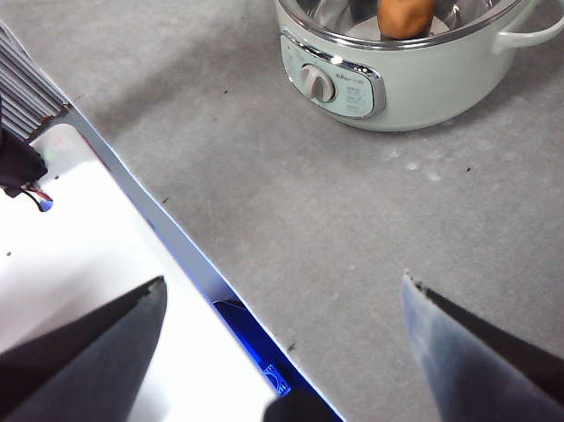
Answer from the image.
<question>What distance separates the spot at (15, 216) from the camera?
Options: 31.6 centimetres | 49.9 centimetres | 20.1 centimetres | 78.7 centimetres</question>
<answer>49.9 centimetres</answer>
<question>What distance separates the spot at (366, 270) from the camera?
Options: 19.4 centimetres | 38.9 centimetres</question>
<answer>38.9 centimetres</answer>
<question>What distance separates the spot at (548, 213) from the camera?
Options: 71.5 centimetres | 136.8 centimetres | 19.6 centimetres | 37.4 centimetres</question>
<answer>37.4 centimetres</answer>
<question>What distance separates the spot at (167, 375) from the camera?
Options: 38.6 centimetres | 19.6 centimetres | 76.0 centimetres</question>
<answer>38.6 centimetres</answer>
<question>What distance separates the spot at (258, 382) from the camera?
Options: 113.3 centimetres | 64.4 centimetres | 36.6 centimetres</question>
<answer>36.6 centimetres</answer>
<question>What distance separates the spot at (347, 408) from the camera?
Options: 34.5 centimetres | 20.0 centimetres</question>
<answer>34.5 centimetres</answer>
